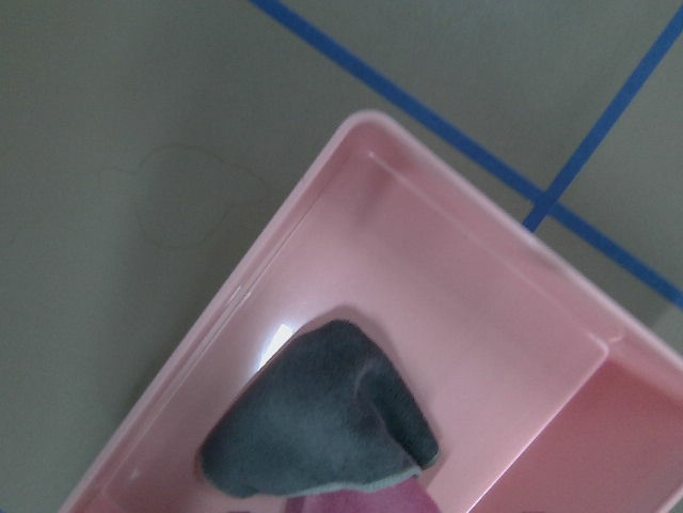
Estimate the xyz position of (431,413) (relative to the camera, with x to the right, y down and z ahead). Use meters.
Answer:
(0.062, 0.111, 0.347)

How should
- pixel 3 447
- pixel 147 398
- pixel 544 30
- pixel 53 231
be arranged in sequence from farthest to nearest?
pixel 3 447 > pixel 53 231 > pixel 544 30 > pixel 147 398

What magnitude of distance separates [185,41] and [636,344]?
12.45 inches

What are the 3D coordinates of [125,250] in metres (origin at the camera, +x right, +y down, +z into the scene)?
(-0.144, -0.003, 0.328)

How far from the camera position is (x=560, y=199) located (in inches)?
12.74

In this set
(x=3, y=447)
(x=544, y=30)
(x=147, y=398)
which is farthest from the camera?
(x=3, y=447)

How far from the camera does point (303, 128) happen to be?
314mm

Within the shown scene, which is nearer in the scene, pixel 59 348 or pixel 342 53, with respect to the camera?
pixel 342 53

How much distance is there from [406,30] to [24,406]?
36.3 centimetres

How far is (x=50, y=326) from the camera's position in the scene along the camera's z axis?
33.7 cm

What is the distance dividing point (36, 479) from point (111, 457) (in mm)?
156

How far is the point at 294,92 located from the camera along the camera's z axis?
310 mm

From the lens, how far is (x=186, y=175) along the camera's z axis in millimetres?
319

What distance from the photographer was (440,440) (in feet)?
1.15

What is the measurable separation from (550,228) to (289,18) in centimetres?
21.4

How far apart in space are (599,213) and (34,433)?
1.374ft

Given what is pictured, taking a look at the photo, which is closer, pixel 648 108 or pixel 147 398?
pixel 147 398

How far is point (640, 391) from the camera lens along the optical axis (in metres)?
0.30

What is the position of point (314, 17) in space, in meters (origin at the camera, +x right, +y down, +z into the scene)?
(-0.018, -0.146, 0.303)

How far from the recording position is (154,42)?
0.30 metres

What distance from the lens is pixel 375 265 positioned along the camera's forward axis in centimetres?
32.8

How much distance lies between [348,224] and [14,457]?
0.29 m

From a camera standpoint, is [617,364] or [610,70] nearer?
[610,70]
